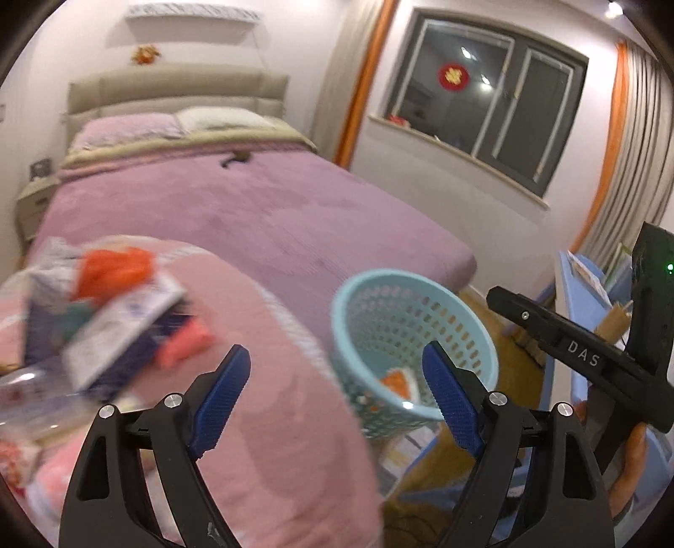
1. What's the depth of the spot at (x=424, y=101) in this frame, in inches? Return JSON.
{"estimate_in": 67.3}
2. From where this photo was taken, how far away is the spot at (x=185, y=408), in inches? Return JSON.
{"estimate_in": 2.5}
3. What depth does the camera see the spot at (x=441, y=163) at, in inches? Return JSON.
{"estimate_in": 67.2}
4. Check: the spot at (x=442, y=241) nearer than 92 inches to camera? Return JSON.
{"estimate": true}
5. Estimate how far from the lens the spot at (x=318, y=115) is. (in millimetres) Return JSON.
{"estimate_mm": 2282}
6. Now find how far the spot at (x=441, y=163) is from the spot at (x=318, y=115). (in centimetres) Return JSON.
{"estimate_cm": 139.9}
